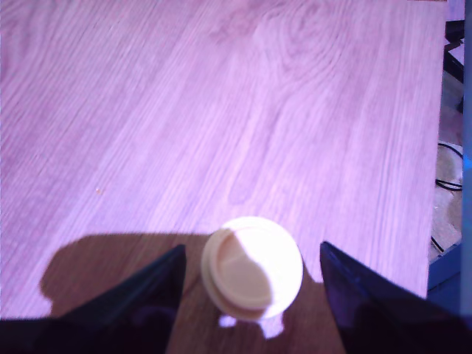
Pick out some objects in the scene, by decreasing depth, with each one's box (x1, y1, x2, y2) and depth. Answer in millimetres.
1. black cable: [435, 142, 463, 191], 1154 mm
2. white round lid: [202, 217, 303, 319], 120 mm

